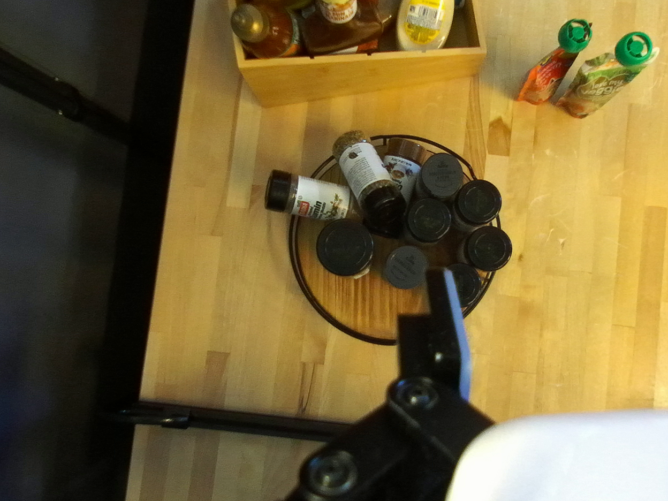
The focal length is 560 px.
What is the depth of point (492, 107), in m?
0.694
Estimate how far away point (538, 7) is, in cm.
70.3
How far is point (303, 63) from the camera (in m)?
0.588
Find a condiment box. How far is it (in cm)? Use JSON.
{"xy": [288, 80], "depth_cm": 62.3}
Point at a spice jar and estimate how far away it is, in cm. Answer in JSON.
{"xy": [374, 188], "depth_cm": 57.1}
